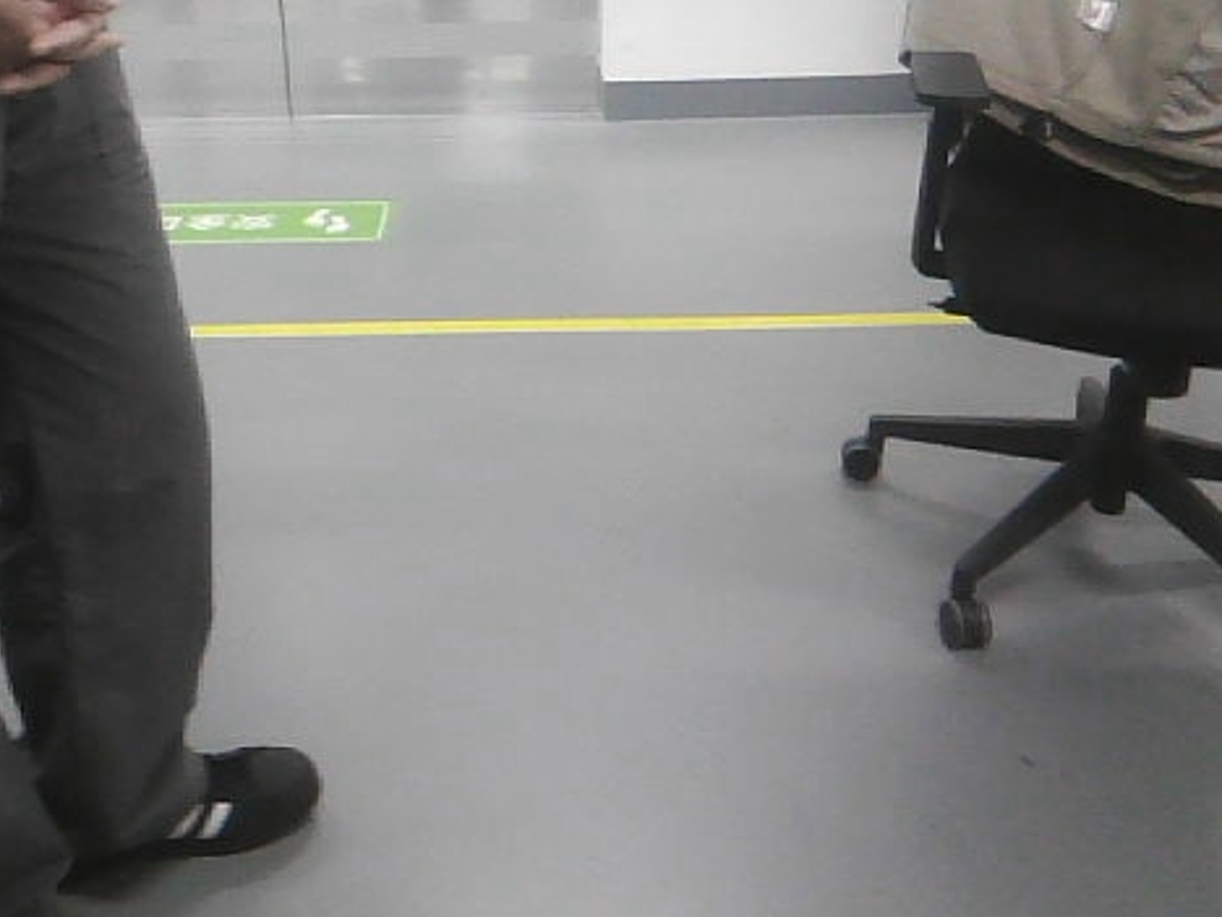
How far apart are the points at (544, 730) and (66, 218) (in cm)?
78.8
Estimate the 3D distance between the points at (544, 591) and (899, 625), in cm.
43.6
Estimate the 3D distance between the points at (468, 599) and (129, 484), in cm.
72.5
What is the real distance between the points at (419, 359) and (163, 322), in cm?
131.2
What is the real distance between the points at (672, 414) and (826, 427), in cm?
24.2
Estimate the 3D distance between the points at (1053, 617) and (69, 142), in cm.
125.0
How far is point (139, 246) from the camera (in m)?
0.944
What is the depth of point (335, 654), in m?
1.545
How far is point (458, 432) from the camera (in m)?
2.023
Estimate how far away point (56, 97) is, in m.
0.883
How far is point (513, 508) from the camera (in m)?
1.856
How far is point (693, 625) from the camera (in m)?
1.566
